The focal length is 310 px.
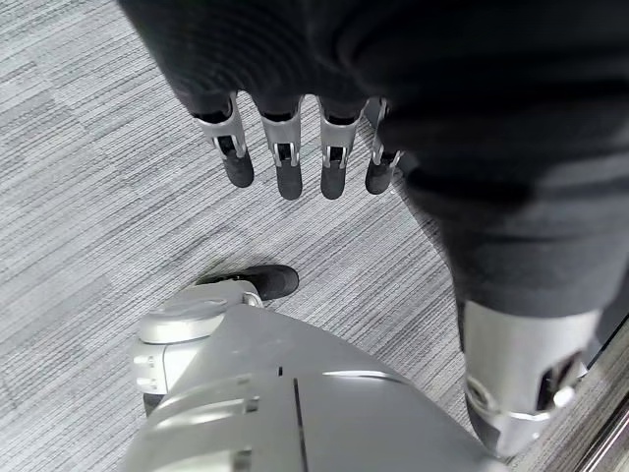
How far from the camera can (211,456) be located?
102 mm

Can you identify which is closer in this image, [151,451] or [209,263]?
[151,451]

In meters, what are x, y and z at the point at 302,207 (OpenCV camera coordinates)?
(-0.037, -0.088, 0.591)

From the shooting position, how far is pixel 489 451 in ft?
0.363

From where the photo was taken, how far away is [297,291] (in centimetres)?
58.4

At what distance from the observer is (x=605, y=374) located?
0.706 m

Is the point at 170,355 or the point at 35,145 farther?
the point at 35,145

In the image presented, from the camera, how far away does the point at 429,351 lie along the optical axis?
2.073ft

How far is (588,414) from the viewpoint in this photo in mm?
684

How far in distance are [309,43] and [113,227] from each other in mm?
564

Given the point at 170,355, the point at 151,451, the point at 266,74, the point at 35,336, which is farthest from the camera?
the point at 35,336

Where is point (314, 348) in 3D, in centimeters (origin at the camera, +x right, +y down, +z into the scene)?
(-0.4, 5.2, 16.8)

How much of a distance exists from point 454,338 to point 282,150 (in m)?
0.613

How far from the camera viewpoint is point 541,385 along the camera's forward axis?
7.5 centimetres

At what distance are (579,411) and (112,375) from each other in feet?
3.088

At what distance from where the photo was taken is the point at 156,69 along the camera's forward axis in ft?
1.752

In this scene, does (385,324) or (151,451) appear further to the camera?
(385,324)

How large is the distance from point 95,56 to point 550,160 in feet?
2.285

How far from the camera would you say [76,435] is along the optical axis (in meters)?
0.495

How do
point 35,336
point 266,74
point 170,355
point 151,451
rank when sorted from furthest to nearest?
point 35,336, point 170,355, point 151,451, point 266,74

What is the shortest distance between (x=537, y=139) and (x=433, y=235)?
0.639 meters

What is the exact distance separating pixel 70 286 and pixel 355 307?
486 mm

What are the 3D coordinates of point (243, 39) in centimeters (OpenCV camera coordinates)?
(-1.7, -4.5, 6.5)
